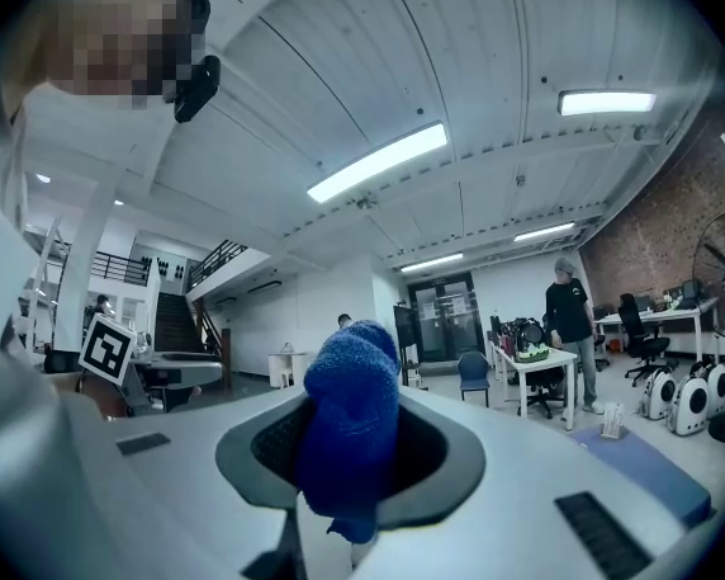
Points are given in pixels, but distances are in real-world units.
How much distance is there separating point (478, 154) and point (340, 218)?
1.787 meters

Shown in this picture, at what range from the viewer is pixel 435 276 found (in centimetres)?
504.5

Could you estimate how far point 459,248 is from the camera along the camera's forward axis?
3.521 meters

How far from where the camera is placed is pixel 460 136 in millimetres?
1431

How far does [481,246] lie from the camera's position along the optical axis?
12.918 feet

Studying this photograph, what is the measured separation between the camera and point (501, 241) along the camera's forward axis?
371.3 centimetres

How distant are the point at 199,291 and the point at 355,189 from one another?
5561 mm

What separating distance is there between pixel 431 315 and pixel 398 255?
7.468 feet

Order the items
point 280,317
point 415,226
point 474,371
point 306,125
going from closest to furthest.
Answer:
point 306,125 < point 474,371 < point 415,226 < point 280,317

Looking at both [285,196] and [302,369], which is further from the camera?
[302,369]

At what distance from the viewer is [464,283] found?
5015mm

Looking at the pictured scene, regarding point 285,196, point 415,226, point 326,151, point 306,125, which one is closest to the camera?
point 306,125

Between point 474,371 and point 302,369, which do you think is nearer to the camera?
point 474,371

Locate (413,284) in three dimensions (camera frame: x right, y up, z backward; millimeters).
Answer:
(1565, 156, -5732)

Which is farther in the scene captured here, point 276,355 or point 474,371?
point 276,355

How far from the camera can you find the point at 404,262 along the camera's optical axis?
13.131 ft

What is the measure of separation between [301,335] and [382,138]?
3832 millimetres

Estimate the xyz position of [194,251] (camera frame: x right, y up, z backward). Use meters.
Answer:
(-7.421, 1.716, -6.697)

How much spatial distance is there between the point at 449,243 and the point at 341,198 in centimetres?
244.0

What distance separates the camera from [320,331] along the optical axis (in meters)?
3.806

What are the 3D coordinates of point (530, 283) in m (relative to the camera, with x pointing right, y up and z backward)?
(4.309, 0.170, -4.040)

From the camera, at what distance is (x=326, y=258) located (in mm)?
3801

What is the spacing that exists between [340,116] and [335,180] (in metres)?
0.554
